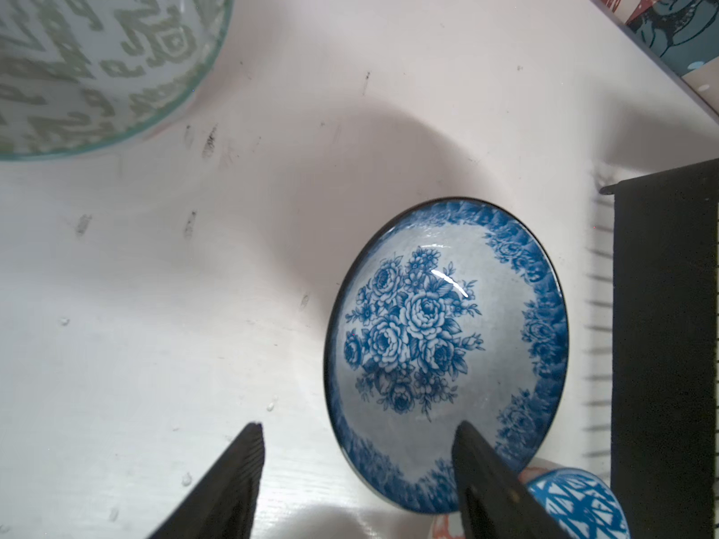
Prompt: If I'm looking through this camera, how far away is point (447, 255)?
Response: 161 mm

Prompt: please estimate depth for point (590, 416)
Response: 229 mm

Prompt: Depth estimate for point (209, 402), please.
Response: 142 mm

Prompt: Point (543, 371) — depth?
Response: 150 mm

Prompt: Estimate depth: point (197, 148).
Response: 139 mm

